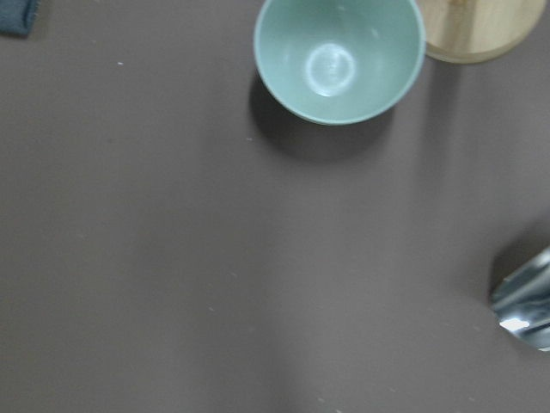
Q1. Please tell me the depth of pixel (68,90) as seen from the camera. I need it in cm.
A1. 37.8

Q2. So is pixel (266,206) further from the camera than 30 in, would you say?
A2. no

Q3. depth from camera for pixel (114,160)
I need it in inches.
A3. 14.6

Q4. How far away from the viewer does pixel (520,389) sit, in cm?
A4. 35.0

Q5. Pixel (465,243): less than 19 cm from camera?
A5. no

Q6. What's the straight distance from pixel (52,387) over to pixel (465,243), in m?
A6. 0.399

